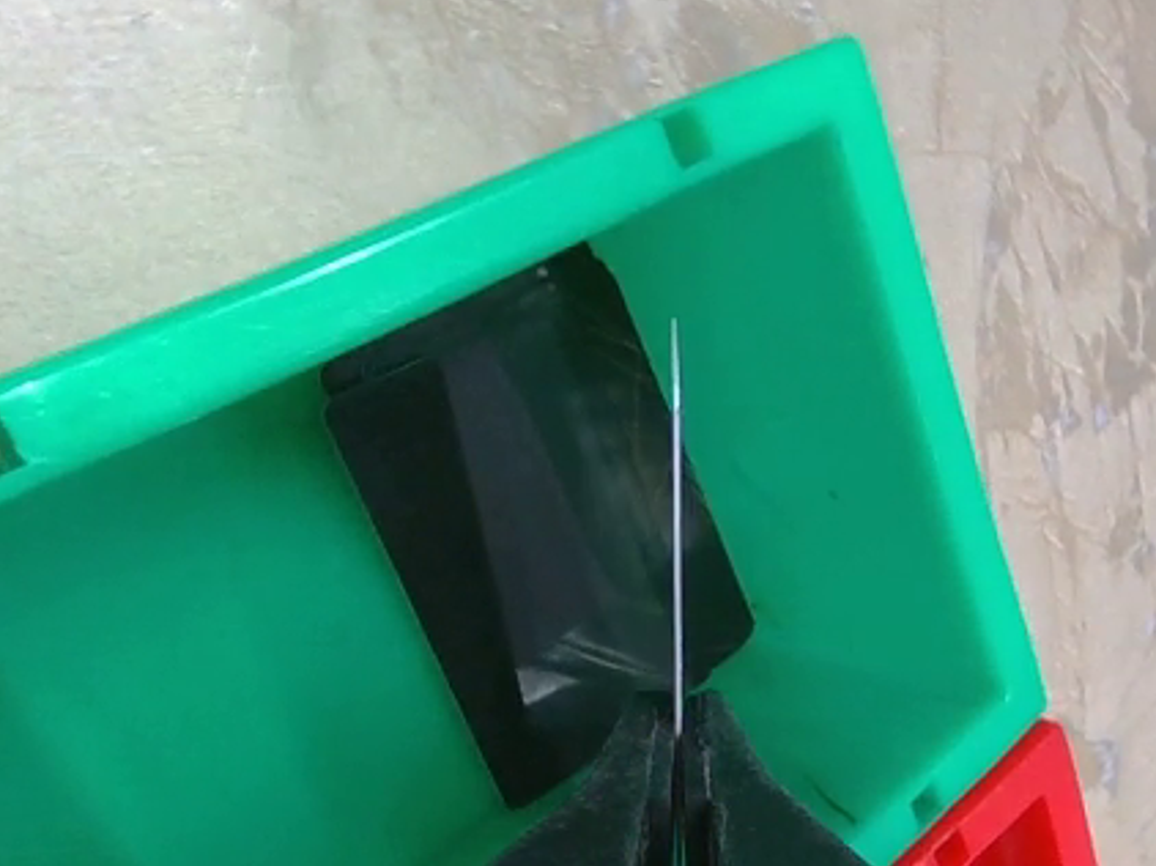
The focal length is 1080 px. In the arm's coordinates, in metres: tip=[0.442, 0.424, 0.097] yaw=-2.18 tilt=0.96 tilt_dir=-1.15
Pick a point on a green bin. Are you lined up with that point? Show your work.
Green bin: pixel (110, 656)
Spot straight below the gripper: (470, 648)
Gap right in the picture ≈ -0.060 m
Gap up in the picture ≈ 0.003 m
Picture right, in the arm's axes = (cos(yaw), sin(yaw)) = (cos(-2.18), sin(-2.18)) = (-0.572, -0.820)
Picture up, in the arm's axes = (-sin(yaw), cos(yaw)) = (0.820, -0.572)
Move = gap right × picture right + gap up × picture up = -0.060 × (-0.572, -0.820) + 0.003 × (0.820, -0.572) = (0.037, 0.047) m
Goal = tip + move = (0.442, 0.424) + (0.037, 0.047) = (0.479, 0.471) m
Length of the move = √(0.037² + 0.047²) = 0.060 m
Lined up (within 0.02 m)? 0.060 ≥ 0.02, so no
